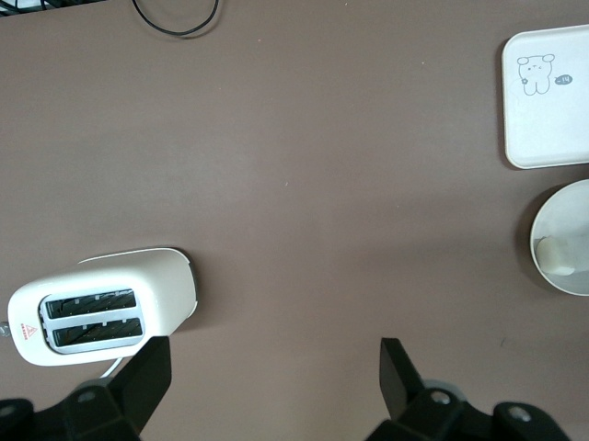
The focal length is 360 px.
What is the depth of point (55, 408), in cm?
10.6
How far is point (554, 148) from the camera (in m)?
0.599
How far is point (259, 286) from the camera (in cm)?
64.6
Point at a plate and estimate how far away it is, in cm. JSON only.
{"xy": [545, 62], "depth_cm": 58.5}
